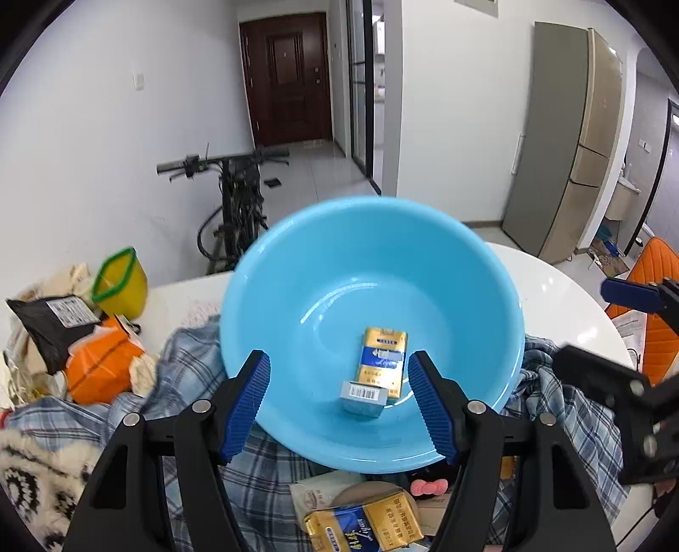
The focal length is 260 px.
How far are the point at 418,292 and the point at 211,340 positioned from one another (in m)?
0.280

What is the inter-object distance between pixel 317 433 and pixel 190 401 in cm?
11.8

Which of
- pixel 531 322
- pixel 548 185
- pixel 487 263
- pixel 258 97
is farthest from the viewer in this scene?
pixel 258 97

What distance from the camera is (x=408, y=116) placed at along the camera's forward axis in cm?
118.5

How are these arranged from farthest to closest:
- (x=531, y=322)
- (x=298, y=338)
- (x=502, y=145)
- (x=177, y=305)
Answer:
(x=502, y=145), (x=177, y=305), (x=531, y=322), (x=298, y=338)

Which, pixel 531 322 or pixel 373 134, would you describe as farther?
pixel 373 134

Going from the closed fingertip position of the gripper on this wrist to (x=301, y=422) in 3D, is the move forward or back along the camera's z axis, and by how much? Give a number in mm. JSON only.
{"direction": "forward", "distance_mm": 64}

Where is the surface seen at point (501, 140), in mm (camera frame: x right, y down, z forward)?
(1086, -980, 1291)

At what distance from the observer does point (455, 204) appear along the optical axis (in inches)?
65.44

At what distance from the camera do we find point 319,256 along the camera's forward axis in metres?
0.339

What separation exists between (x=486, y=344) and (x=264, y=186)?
2.723m

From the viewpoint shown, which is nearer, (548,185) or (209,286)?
(209,286)

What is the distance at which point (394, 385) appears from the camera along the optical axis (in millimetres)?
281

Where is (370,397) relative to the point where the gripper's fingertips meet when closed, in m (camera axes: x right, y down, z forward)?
(0.031, 0.073, 0.106)

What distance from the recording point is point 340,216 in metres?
0.323

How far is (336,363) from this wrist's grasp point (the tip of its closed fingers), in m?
0.202

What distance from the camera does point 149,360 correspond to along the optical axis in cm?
28.0

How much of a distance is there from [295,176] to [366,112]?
1.050 meters

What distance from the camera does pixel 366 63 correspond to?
64.04 inches

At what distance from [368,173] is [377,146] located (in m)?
0.314

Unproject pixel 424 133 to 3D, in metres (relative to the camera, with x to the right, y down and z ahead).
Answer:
(0.493, -0.886, 1.269)

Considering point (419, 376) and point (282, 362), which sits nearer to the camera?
point (419, 376)

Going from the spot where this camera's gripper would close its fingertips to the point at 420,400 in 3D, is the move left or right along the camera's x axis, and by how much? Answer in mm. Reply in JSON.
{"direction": "right", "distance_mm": 34}

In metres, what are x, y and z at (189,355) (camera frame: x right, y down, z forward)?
(-0.150, 0.069, 0.224)

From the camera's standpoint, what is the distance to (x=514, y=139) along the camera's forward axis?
1.282m

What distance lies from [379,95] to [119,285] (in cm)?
267.6

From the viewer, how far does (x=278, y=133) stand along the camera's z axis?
340.7 centimetres
